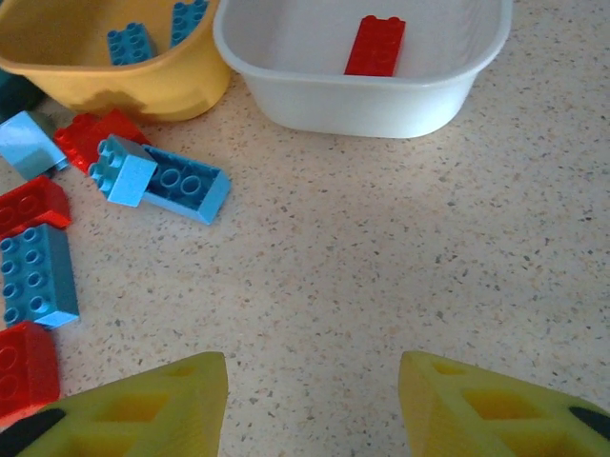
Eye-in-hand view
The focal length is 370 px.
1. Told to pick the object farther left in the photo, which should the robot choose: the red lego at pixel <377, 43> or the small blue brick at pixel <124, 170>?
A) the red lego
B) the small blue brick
B)
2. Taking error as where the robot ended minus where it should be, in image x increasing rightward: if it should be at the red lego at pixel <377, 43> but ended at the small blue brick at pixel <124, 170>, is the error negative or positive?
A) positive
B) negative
B)
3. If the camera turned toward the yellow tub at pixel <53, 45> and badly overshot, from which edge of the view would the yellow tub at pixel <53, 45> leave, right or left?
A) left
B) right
B)
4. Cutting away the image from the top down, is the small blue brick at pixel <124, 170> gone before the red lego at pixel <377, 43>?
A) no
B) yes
A)
